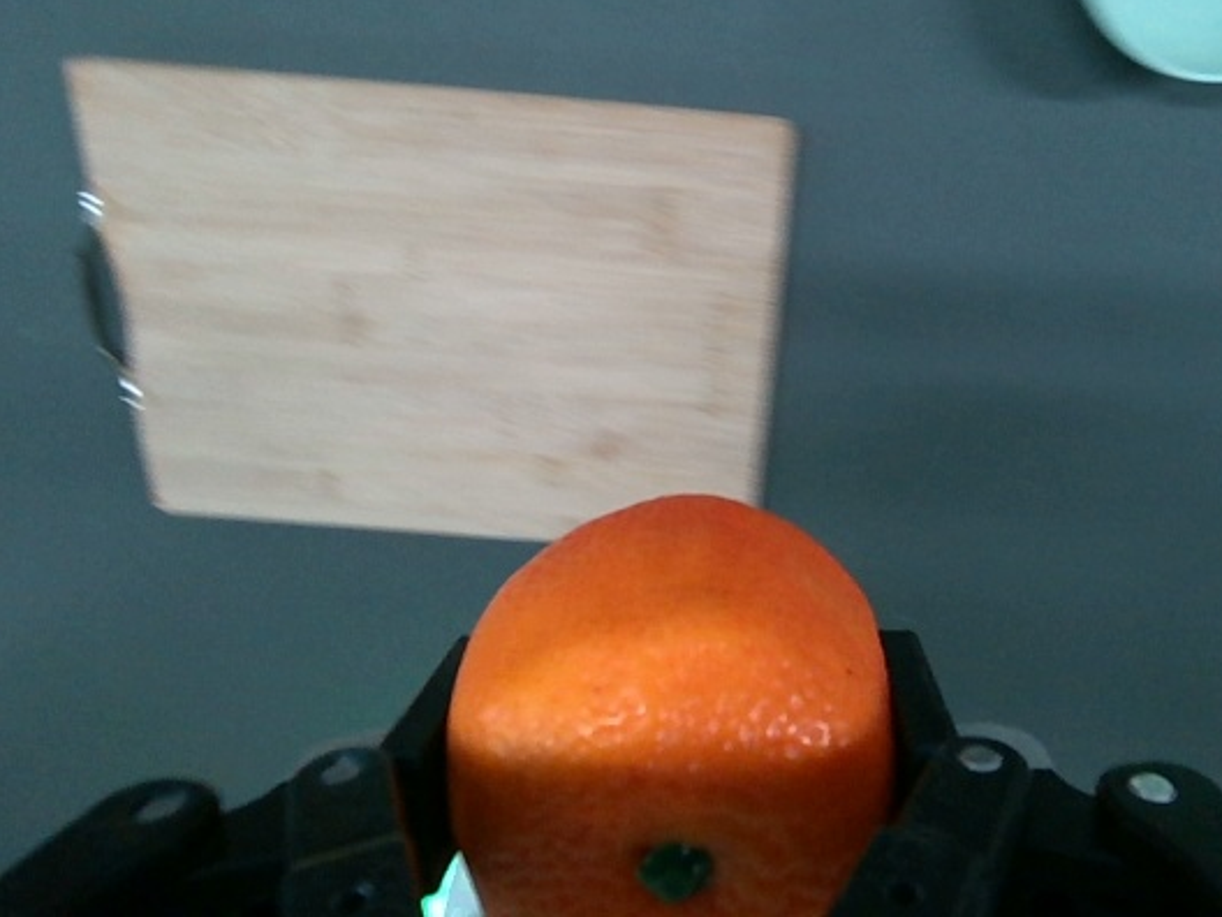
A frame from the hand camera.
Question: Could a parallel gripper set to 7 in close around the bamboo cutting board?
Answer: no

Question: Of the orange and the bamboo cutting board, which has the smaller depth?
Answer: The orange is nearer the lens.

